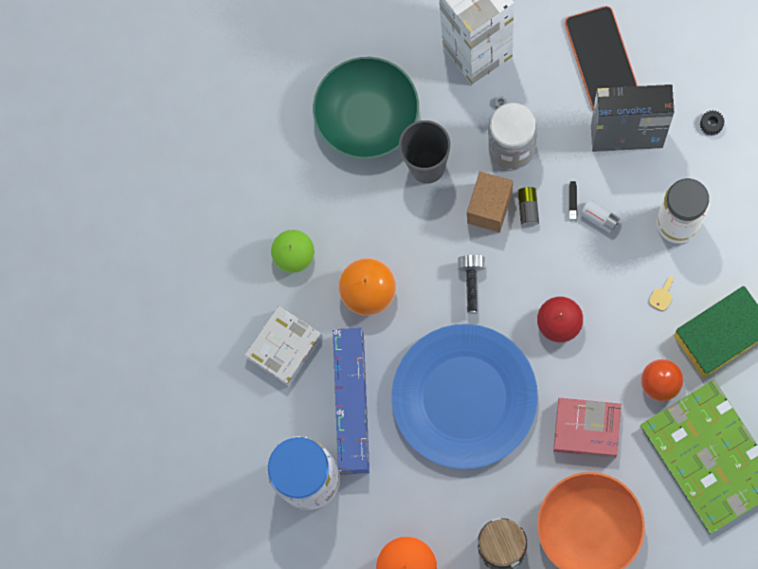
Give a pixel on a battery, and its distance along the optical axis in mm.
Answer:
(528, 206), 2475 mm

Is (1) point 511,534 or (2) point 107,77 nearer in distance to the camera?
(1) point 511,534

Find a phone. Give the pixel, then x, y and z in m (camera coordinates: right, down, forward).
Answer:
(599, 50), at (0.313, -0.331, 2.533)

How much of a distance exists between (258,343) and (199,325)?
0.097m

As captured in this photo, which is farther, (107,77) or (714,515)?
(107,77)

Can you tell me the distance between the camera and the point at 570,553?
2.391 meters

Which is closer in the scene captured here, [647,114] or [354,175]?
[647,114]

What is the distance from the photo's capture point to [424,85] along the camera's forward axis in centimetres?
254.8

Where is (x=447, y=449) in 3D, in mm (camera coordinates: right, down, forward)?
(93, 223, 2426)

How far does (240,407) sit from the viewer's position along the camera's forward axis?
2.468 m

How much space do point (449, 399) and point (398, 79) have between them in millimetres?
461

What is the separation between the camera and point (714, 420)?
94.63 inches

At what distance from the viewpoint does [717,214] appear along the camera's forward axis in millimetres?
2481

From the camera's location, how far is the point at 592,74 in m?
2.527

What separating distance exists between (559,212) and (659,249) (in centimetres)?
14.8

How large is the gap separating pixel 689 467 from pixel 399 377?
1.340 ft

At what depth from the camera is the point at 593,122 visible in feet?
8.063

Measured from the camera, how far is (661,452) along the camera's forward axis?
94.45 inches

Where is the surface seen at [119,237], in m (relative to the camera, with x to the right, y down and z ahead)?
(-0.367, -0.066, 2.530)
